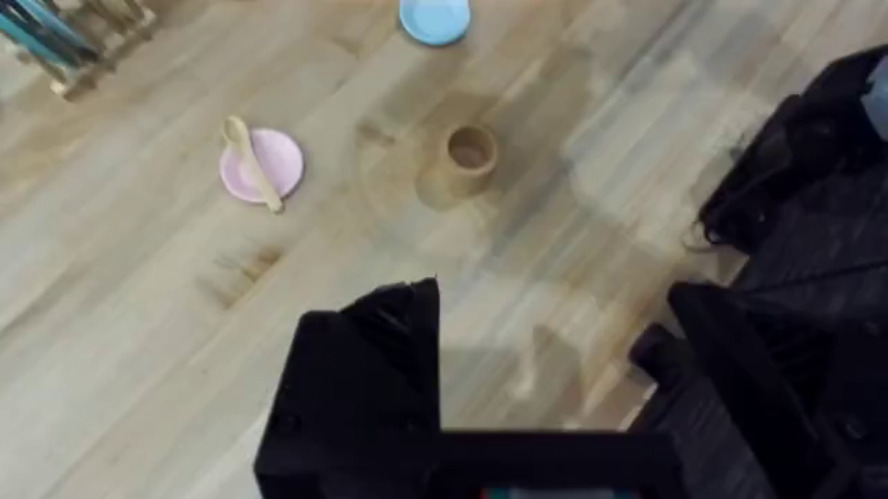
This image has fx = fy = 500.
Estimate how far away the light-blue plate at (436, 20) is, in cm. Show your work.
Physical span ≈ 7.6 cm
Edge pixels: (401, 22), (469, 22)
Apparent span = 469 - 401 = 68 px
Distance = focal length × physical span / apparent span = 500 × 7.6 / 68 = 55.9 cm
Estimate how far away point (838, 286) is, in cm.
134.3
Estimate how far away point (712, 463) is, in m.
1.24
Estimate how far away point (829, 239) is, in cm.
137.3
